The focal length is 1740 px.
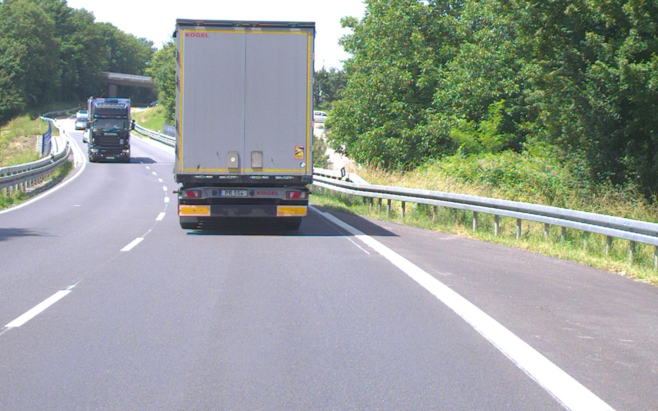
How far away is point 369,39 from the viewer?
3123 inches

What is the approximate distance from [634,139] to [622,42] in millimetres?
2774

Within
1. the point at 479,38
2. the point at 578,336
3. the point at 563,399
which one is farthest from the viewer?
the point at 479,38

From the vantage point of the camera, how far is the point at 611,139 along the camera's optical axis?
38.2m

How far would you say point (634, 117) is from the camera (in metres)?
37.6

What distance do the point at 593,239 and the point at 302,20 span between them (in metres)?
6.74

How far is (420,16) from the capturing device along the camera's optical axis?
75.7 metres

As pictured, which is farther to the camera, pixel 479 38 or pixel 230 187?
pixel 479 38

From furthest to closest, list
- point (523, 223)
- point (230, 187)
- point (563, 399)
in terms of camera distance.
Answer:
point (523, 223), point (230, 187), point (563, 399)

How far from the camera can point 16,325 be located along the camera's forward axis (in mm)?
14060

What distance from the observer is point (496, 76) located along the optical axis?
73.2 meters

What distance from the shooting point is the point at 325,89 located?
31.6 m

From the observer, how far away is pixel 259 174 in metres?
35.1

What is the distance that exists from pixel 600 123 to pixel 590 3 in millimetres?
3467

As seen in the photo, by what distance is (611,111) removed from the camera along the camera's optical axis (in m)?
38.0

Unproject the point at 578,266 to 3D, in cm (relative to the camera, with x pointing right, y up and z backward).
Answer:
(340, -83, -2366)

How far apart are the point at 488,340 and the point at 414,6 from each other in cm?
6341

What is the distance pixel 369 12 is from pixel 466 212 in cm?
4363

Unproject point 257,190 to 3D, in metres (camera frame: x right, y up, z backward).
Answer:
(-1.42, 0.29, -34.45)

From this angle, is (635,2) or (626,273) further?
(635,2)

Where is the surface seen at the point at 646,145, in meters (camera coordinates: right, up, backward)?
(6.85, 1.29, -37.44)

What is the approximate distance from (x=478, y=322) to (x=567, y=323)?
2.84 ft

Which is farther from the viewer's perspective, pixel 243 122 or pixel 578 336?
pixel 243 122
